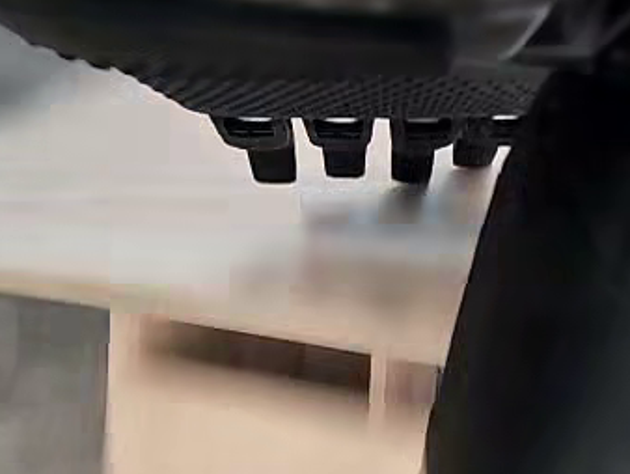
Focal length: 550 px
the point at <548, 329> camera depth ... 5 cm
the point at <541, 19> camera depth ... 5 cm
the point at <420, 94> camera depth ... 6 cm
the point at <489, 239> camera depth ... 6 cm
